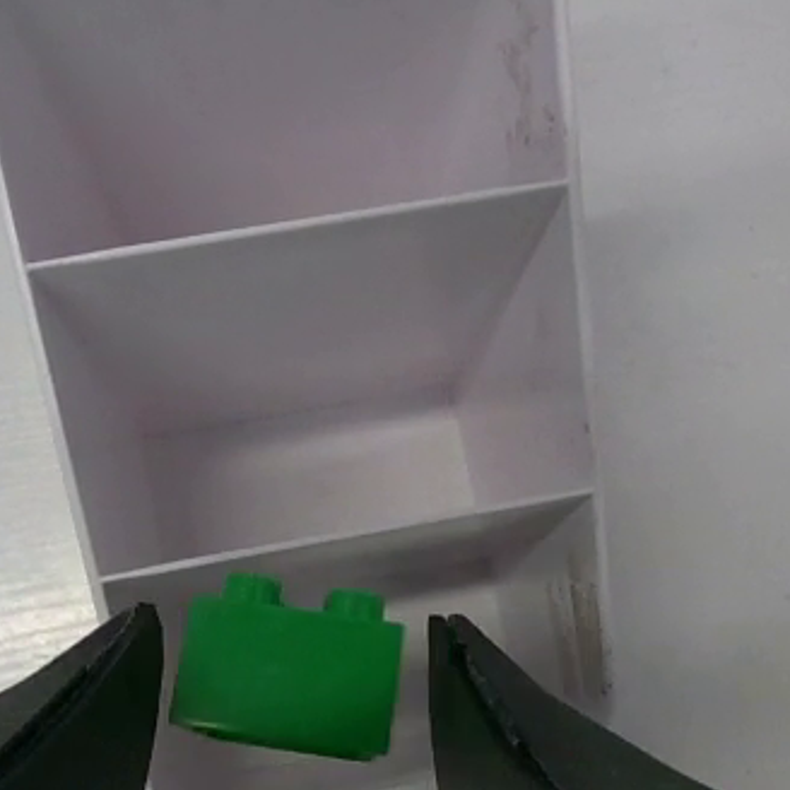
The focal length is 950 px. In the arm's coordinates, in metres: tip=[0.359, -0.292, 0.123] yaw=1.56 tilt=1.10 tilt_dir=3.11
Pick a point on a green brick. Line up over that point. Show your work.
Green brick: at (280, 678)
Where the gripper would land: (291, 628)
Error right in the picture: about -0.002 m
Error up in the picture: about -0.008 m
Picture right, in the arm's axes = (cos(yaw), sin(yaw)) = (cos(1.56), sin(1.56)) = (0.011, 1.000)
Picture up, in the arm's axes = (-sin(yaw), cos(yaw)) = (-1.000, 0.011)
Move = error right * picture right + error up * picture up = -0.002 * (0.011, 1.000) + (-0.008) * (-1.000, 0.011) = (0.008, -0.002) m
New position = tip + move = (0.359, -0.292) + (0.008, -0.002) = (0.367, -0.294) m
Distance to move = sqrt(0.008^2 + (-0.002)^2) = 0.008 m
Lined up before the move (within 0.02 m)? 0.008 < 0.02, so yes
